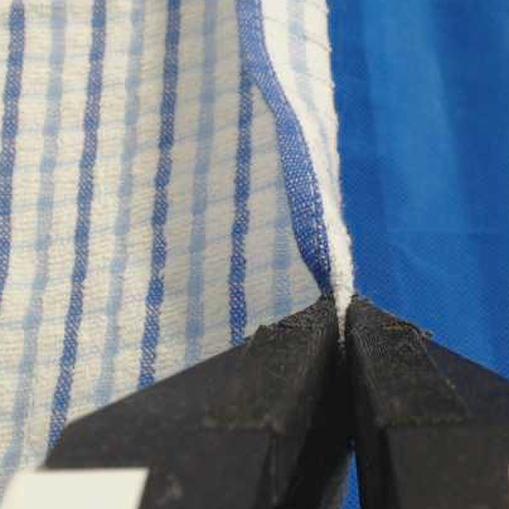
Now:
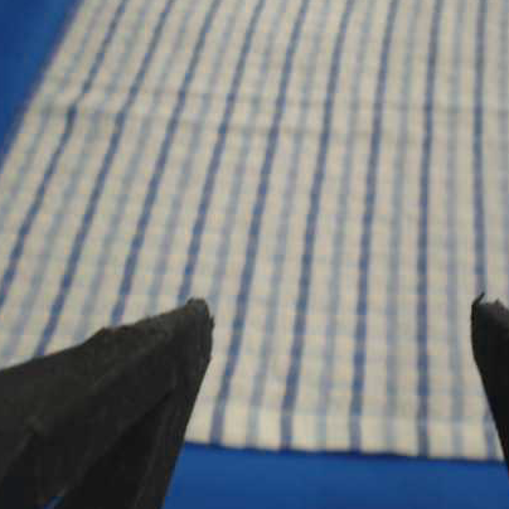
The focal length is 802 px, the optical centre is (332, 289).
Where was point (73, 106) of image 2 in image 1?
out of view
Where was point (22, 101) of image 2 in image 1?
out of view
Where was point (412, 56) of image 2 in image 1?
out of view
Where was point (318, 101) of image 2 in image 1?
out of view
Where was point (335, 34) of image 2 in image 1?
out of view
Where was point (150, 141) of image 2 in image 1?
out of view
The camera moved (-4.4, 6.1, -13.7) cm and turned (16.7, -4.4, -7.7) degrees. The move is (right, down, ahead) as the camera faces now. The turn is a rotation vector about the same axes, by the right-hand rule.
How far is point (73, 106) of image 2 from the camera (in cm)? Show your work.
In image 1: out of view, so can't triangulate
Depth by eye ≈ 43.5 cm
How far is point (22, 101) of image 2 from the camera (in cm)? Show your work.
In image 1: out of view, so can't triangulate
Depth by eye ≈ 43.7 cm
